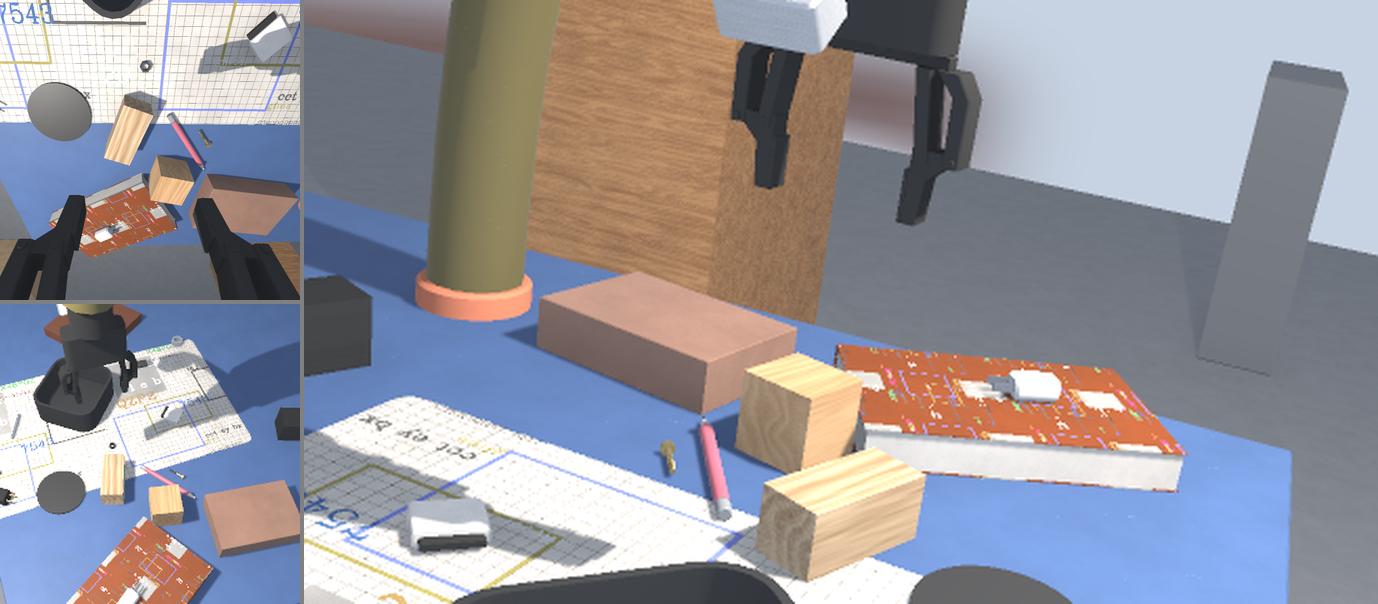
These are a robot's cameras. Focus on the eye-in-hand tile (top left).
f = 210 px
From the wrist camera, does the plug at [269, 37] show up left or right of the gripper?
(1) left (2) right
2

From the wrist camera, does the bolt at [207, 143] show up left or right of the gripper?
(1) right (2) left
1

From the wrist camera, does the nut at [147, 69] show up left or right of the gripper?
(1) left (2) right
2

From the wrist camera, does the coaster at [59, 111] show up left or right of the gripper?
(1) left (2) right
1

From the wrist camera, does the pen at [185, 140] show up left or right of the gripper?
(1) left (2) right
2

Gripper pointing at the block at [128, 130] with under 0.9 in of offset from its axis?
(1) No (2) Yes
1

